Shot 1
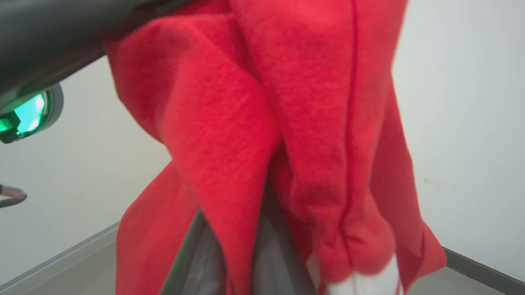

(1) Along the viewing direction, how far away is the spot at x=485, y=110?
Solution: The depth of the spot at x=485, y=110 is 47.7 cm.
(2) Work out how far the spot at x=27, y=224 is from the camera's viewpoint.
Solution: The spot at x=27, y=224 is at a depth of 61.4 cm.
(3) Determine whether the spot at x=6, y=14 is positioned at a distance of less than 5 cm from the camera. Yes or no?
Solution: No.
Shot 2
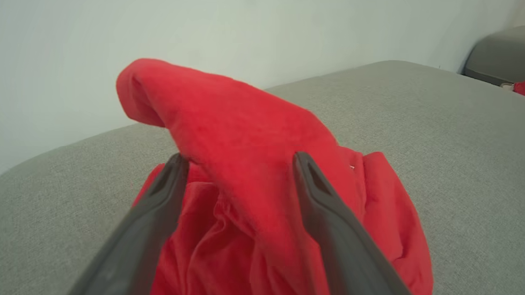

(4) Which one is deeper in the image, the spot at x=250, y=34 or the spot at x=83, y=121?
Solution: Depth comparison of the spot at x=83, y=121 and the spot at x=250, y=34: the farther is the spot at x=250, y=34.
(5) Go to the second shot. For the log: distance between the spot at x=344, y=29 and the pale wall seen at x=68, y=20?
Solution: The spot at x=344, y=29 and the pale wall seen at x=68, y=20 are 54.0 cm apart.
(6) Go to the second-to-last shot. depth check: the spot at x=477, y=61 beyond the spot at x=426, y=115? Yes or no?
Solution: No.
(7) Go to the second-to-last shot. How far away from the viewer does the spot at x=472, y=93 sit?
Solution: From where the picture was taken, the spot at x=472, y=93 is about 48.2 cm away.
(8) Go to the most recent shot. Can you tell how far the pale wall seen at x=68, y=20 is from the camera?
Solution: Judging by eye, the pale wall seen at x=68, y=20 is 33.7 cm from the camera.
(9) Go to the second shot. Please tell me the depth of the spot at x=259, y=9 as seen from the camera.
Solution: The distance from the camera to the spot at x=259, y=9 comes out to 48.1 cm.
